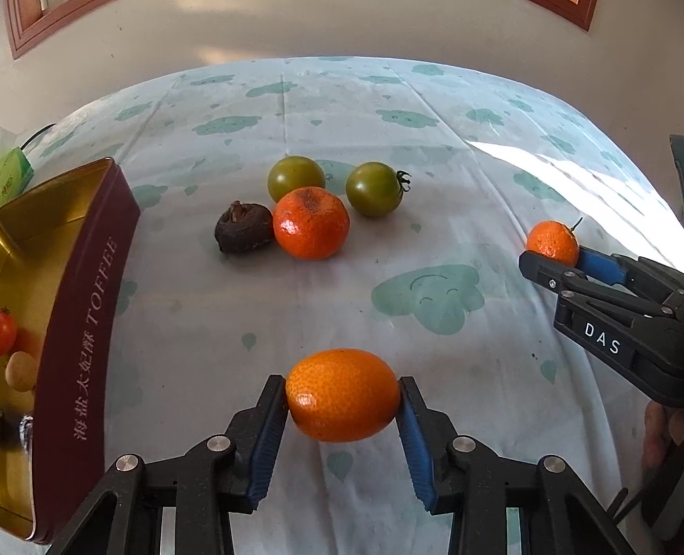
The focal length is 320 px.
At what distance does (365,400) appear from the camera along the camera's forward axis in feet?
0.313

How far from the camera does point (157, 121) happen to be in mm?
297

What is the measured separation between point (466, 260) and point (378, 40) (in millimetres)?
653

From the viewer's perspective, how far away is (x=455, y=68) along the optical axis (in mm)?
466

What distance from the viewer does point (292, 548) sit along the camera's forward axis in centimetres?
9.4

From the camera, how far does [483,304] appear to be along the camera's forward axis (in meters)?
0.171

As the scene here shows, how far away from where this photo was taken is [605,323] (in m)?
0.096

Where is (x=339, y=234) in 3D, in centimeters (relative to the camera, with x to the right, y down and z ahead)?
(-0.1, -2.3, 16.6)

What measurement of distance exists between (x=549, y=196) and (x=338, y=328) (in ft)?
0.792

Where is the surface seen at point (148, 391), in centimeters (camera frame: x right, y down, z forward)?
(-9.8, 5.6, 13.0)

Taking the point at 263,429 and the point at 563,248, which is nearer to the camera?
the point at 263,429

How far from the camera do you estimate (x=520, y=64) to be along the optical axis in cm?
59.2

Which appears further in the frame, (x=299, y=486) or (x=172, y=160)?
(x=172, y=160)

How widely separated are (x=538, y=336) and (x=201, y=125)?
353mm

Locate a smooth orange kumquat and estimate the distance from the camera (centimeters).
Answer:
(342, 395), 9.6 centimeters

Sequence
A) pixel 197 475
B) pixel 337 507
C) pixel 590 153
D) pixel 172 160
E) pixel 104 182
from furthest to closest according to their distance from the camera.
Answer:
pixel 590 153, pixel 172 160, pixel 104 182, pixel 337 507, pixel 197 475

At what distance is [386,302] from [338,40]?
679mm

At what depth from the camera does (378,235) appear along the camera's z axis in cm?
19.7
